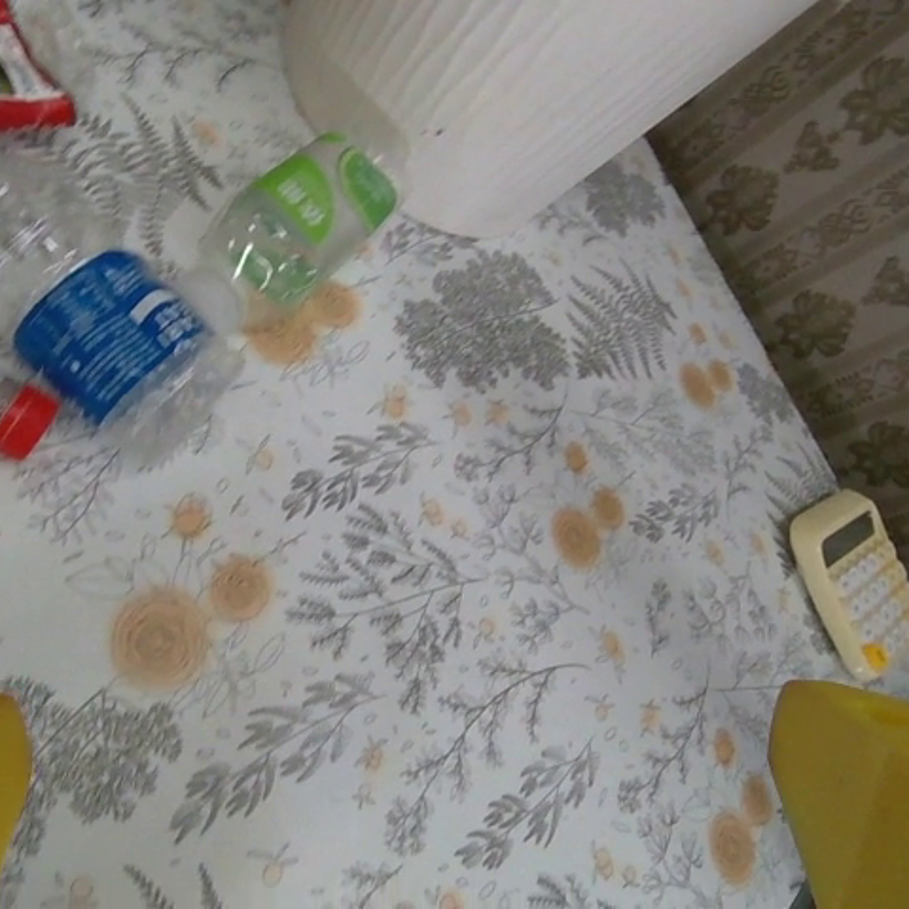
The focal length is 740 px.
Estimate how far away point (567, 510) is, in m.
0.46
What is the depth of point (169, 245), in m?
0.37
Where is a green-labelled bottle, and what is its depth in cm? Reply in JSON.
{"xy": [298, 205], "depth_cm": 35.3}
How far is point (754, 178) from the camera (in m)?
0.70
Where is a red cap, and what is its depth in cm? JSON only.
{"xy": [23, 421], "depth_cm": 27.9}
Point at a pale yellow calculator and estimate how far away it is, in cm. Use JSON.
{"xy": [862, 576], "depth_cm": 57.3}
